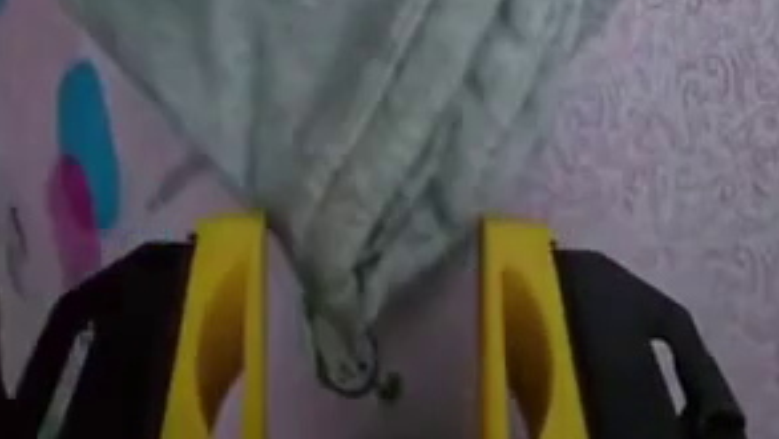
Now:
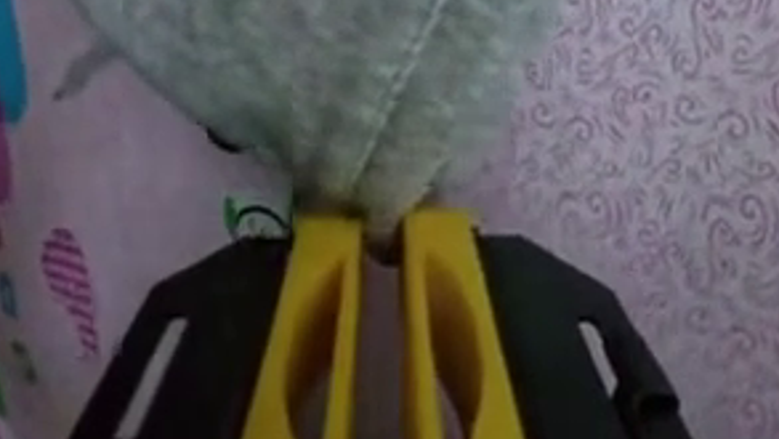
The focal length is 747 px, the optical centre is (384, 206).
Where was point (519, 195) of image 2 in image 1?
hidden
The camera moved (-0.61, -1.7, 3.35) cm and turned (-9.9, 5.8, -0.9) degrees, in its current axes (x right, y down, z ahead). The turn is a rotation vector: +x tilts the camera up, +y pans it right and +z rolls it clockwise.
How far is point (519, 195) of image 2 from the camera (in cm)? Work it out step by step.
In image 1: hidden, so can't triangulate
Estimated depth ~ 18.5 cm
